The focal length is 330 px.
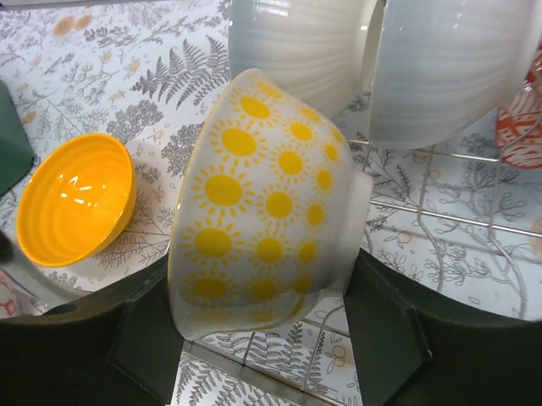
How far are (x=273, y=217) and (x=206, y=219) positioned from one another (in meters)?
0.021

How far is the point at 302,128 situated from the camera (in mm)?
116

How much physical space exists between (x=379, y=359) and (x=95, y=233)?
29.8 centimetres

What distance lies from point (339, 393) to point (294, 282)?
152mm

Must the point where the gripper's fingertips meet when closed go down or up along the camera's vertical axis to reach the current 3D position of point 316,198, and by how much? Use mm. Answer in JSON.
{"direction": "up", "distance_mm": 22}

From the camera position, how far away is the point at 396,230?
24.4cm

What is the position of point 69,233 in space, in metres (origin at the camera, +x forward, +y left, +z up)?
(0.317, 0.195, -0.026)

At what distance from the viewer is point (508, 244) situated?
8.62 inches

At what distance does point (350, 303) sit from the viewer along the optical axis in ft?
0.420

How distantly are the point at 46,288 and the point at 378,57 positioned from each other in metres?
0.174

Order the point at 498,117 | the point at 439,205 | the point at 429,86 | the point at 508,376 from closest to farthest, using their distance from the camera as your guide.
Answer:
the point at 508,376 < the point at 429,86 < the point at 498,117 < the point at 439,205

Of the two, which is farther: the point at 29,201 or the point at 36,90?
the point at 36,90

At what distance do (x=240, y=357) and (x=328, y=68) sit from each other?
206 millimetres

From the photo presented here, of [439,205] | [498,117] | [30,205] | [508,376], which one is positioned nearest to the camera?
[508,376]

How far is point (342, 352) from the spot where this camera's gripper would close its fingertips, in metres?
0.123

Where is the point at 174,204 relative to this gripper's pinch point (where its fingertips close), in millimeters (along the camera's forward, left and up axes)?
(166, 91, 21)

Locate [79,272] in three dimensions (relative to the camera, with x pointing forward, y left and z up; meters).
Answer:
(0.321, 0.187, -0.064)

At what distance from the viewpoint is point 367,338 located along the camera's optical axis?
0.104 m

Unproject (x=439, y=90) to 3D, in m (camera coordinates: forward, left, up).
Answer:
(0.145, -0.074, 0.051)

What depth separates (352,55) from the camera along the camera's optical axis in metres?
0.175

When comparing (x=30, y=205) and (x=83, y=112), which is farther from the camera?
(x=83, y=112)

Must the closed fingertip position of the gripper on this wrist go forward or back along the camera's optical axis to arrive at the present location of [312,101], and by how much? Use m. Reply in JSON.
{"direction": "forward", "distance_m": 0.036}

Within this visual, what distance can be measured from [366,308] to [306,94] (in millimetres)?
120

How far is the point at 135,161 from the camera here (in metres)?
0.349

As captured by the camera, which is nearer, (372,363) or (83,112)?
(372,363)

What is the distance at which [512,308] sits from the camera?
20.6cm

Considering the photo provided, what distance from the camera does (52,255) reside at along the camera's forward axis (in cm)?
29.0
